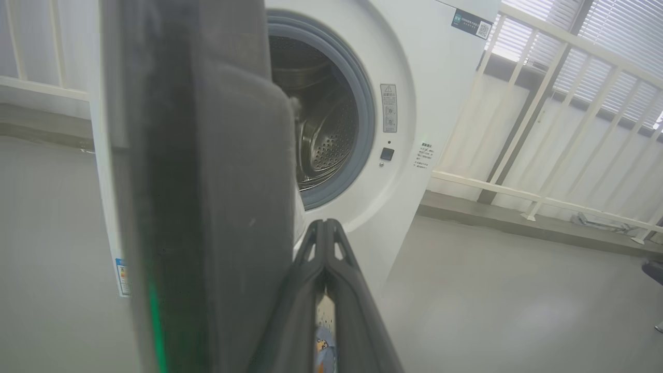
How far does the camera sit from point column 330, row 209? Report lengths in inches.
It's about 20.8 inches away.
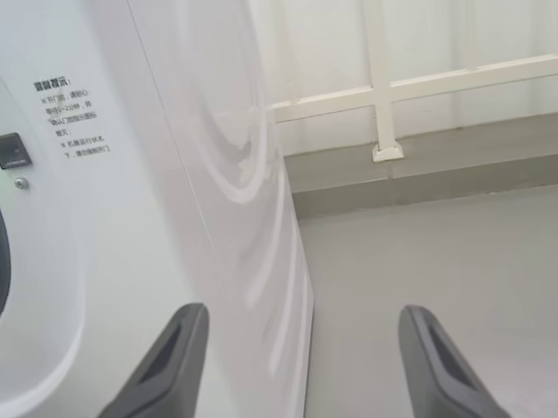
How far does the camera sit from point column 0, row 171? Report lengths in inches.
It's about 13.4 inches away.
